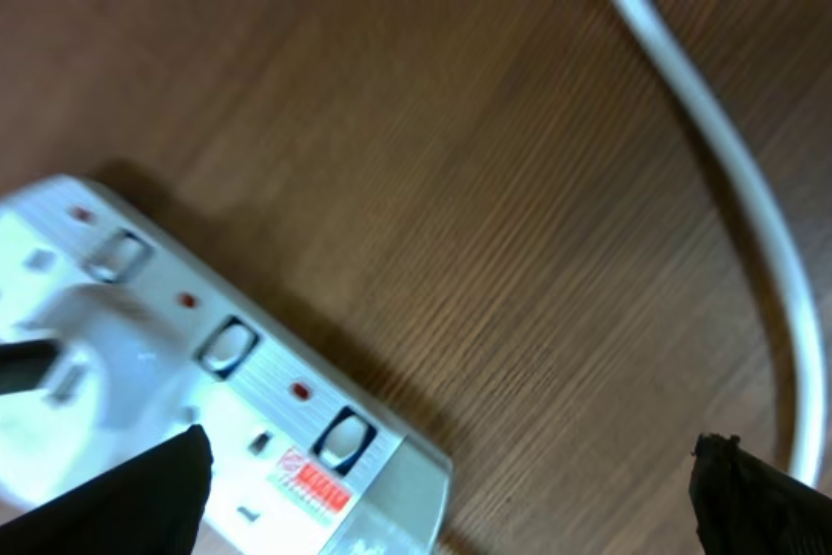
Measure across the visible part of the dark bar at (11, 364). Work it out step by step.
Actual size ≈ 1.4 cm
Edge pixels: (8, 343), (15, 392)
Size in the image = √((15 − 8)² + (392 − 343)²) = 49 px
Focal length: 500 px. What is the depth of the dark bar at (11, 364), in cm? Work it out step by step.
Depth = focal length × actual size / size in the image = 500 × 1.4 / 49 = 14.3 cm
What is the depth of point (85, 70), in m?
0.21
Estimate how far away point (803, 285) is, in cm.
18.0
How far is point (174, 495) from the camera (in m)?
0.08
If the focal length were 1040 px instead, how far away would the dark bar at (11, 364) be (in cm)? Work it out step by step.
Depth = focal length × actual size / size in the image = 1040 × 1.4 / 49 = 29.7 cm
